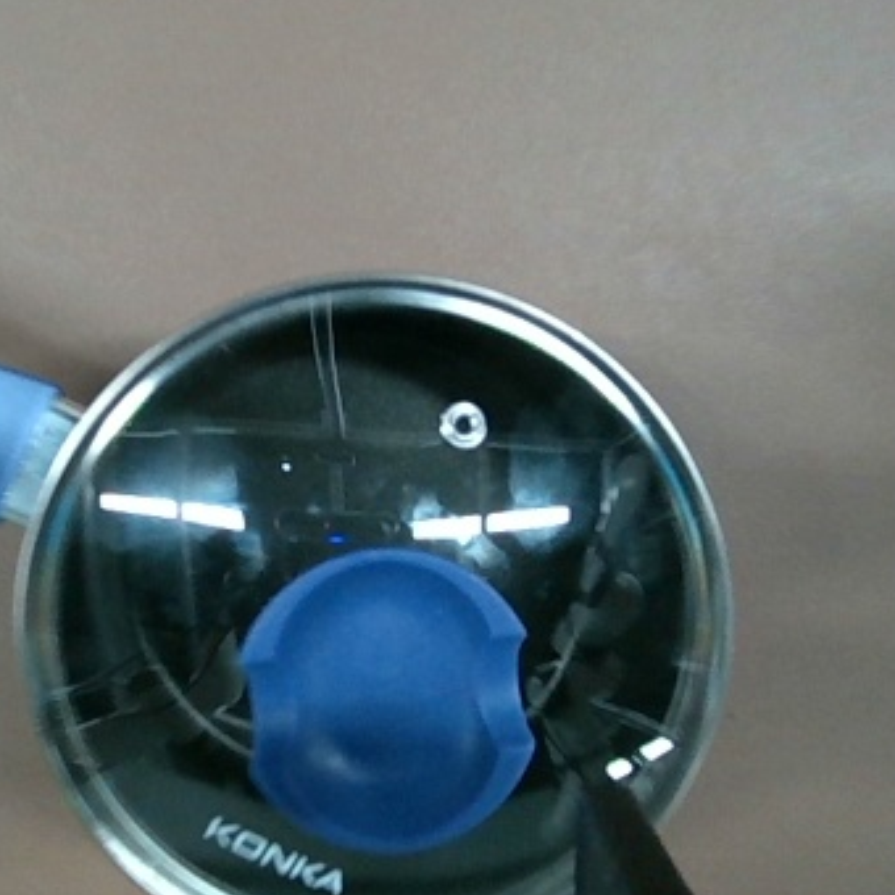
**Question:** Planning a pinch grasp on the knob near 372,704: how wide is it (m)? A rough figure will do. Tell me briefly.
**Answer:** Measured across, the knob near 372,704 comes to 0.05 metres.

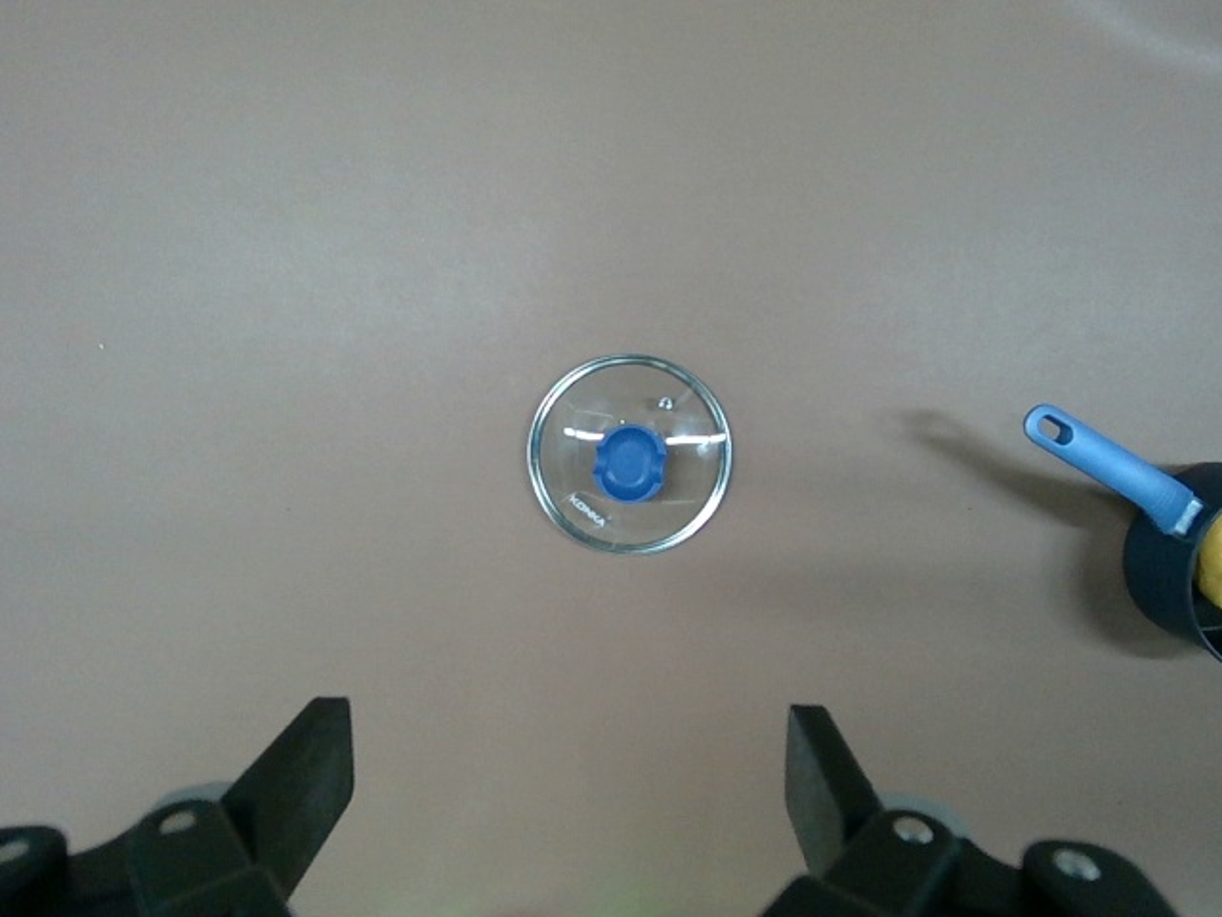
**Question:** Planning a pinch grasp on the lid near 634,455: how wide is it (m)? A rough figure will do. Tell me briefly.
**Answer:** Measured across, the lid near 634,455 comes to 0.17 metres.

